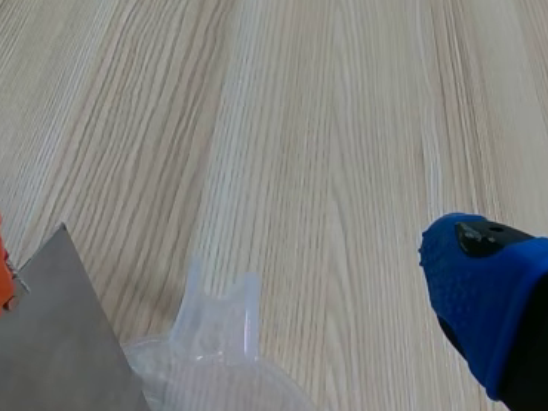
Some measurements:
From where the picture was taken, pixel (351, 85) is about 40.6 cm away.
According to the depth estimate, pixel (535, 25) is 51.1 cm from the camera.
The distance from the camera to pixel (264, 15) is 42.4 cm.
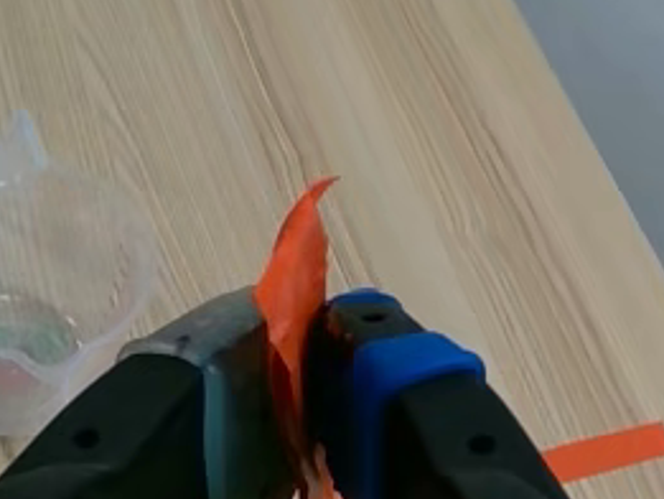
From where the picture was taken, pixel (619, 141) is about 106.4 cm away.
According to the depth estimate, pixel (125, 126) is 53.4 cm from the camera.
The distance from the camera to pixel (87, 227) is 48.8 cm.
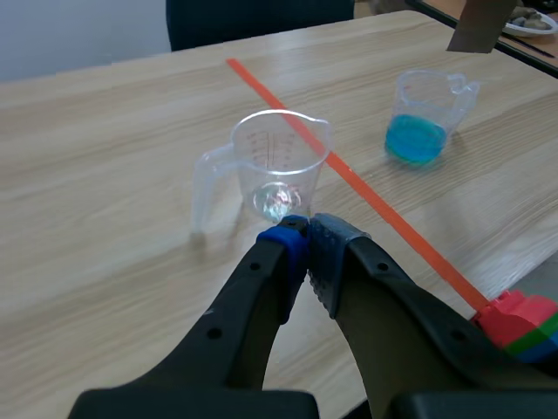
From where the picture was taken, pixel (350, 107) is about 52.4 cm away.
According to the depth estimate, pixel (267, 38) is 65.5 cm from the camera.
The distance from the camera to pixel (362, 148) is 46.1 cm.
